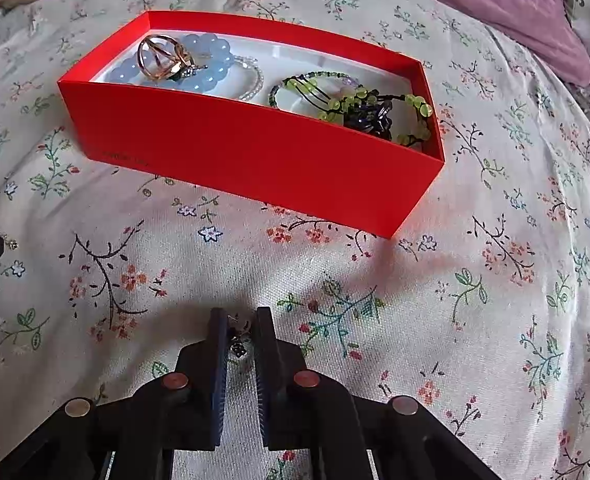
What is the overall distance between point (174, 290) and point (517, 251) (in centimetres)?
19.5

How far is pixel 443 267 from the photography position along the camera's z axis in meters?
0.149

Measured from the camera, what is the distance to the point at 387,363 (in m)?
0.119

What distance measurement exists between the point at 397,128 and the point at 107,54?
0.163m

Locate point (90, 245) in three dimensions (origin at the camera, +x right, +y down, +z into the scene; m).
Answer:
(-0.095, 0.003, 0.127)

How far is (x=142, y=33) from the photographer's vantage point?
16.0 cm

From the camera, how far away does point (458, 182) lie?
0.188 meters

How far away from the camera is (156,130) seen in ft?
0.428

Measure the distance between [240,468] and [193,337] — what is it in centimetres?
5.5

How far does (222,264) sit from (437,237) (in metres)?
0.113

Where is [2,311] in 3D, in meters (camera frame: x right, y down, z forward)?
(-0.136, 0.035, 0.101)

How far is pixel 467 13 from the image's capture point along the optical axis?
0.397m

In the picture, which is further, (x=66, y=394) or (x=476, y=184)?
(x=476, y=184)

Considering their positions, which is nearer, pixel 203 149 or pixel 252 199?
pixel 203 149

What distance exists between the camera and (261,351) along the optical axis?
3.54 inches

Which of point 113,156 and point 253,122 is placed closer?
point 253,122

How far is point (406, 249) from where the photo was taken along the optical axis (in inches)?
6.12

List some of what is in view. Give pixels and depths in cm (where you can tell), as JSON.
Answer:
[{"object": "small earring", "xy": [239, 338], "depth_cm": 11.8}, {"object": "red box", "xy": [252, 144], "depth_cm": 12.8}, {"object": "pearl strand", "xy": [259, 81]}, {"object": "blue bead bracelet", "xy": [199, 54]}, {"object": "green bead bracelet", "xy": [356, 98]}]
